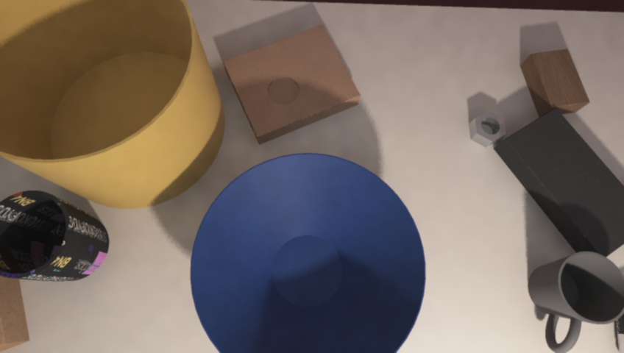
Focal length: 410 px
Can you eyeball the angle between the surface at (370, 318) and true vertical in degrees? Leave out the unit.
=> 41
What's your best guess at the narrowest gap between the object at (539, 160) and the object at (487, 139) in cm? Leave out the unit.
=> 0.6
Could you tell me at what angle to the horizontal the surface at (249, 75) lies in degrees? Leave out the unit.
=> 0
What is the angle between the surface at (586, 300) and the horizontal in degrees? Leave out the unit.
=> 85
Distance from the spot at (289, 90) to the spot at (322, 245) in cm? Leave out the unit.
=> 20.5
